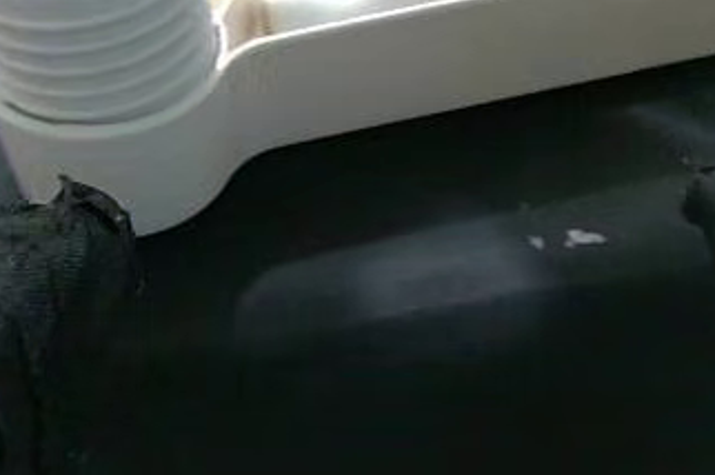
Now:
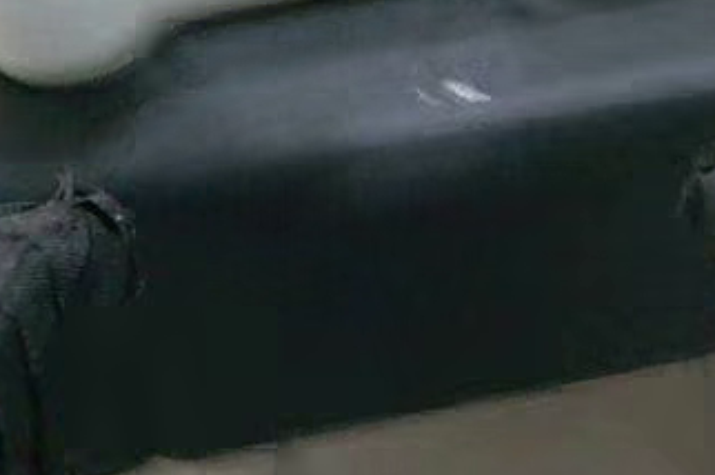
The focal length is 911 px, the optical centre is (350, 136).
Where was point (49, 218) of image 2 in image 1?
on the gripper
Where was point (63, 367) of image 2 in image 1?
on the gripper
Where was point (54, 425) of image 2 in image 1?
on the gripper
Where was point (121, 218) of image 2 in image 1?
on the gripper
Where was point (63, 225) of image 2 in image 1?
on the gripper
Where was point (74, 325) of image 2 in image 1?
on the gripper
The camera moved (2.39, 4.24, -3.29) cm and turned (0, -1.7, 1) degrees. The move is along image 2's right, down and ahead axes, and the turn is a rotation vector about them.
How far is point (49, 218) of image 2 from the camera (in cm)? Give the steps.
Same point in image 1: it moves with the camera, so can't triangulate
Depth ~ 9.0 cm
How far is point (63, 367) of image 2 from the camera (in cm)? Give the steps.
Same point in image 1: it moves with the camera, so can't triangulate
Depth ~ 8.3 cm
